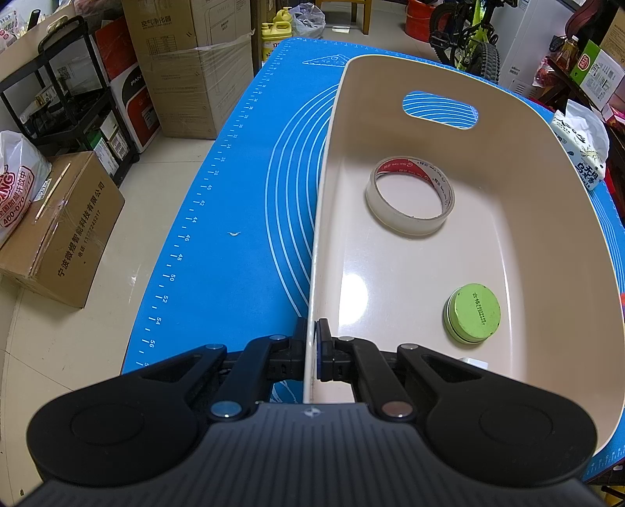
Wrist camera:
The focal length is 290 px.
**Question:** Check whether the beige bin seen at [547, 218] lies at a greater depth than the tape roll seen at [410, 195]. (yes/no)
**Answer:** no

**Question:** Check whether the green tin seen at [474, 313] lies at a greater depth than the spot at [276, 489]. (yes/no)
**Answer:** yes

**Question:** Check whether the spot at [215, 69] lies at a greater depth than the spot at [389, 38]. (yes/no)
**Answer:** no

